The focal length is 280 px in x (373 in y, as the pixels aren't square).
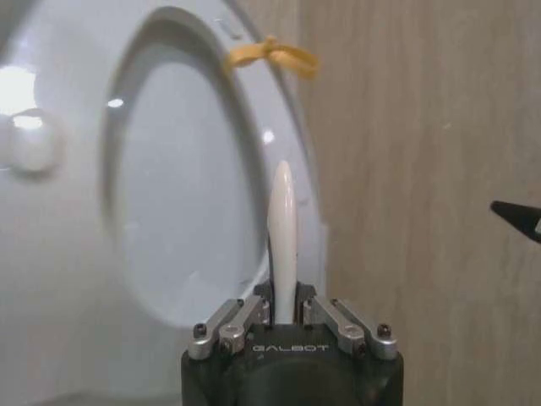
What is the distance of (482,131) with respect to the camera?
0.47 m

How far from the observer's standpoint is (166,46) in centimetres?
38.1

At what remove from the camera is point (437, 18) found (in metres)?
0.54

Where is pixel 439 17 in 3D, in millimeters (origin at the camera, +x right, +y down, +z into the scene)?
(333, -283, 535)

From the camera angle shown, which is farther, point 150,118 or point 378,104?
point 378,104

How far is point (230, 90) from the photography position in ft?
1.35

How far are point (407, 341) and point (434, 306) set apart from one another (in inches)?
3.16

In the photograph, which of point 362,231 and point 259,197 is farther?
point 362,231

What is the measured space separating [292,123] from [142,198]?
0.791 feet

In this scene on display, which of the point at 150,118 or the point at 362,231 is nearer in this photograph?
the point at 150,118

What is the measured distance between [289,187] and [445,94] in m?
0.47

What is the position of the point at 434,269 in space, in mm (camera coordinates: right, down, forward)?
(311, 88, 520)

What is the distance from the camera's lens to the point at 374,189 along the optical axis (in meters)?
0.62

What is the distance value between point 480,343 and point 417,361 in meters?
0.12

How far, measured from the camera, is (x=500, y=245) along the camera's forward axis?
17.51 inches

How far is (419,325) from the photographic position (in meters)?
0.54

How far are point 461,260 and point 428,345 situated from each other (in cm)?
13.8

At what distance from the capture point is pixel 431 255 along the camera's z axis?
0.52 meters

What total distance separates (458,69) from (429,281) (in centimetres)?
30.3

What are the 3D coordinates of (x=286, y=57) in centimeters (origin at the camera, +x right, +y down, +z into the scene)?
(2.3, -18.5, 44.9)

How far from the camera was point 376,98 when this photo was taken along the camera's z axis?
631 mm
